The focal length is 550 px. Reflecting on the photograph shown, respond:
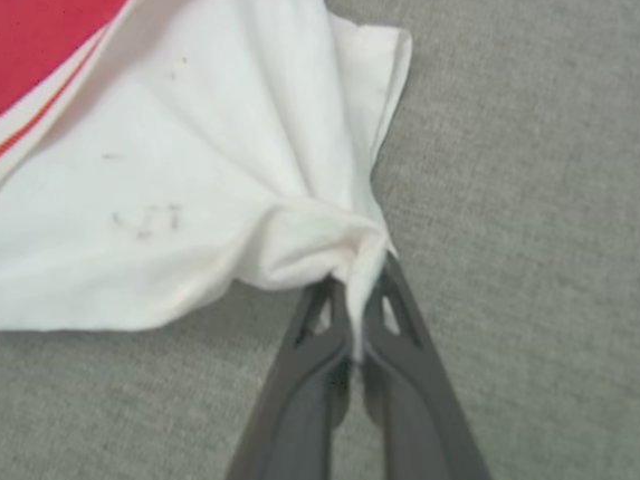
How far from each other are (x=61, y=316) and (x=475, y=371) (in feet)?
0.309

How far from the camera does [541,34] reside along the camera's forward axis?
168 millimetres

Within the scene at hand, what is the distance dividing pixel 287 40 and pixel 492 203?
0.068 metres

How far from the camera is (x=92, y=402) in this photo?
0.438 ft

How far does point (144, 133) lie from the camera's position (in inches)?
4.90

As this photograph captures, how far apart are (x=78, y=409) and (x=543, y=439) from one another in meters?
0.111

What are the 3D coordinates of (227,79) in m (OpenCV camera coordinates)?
(-0.022, -0.038, 0.130)

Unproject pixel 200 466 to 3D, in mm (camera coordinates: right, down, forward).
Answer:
(-28, 52, 128)

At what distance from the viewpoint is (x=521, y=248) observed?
5.55 inches

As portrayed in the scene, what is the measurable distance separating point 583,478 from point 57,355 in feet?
0.423

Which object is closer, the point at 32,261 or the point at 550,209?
the point at 32,261

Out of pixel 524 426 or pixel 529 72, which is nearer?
pixel 524 426

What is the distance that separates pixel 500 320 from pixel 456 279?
0.049 ft

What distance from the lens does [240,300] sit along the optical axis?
0.139 m

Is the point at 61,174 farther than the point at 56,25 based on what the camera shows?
No

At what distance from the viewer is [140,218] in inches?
4.45

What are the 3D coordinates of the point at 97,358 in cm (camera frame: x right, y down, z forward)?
(-5.4, 2.9, 13.6)

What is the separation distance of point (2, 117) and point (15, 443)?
0.078 meters

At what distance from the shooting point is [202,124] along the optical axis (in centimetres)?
12.5

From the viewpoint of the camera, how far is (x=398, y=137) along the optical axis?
0.152m

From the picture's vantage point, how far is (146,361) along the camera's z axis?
136 millimetres
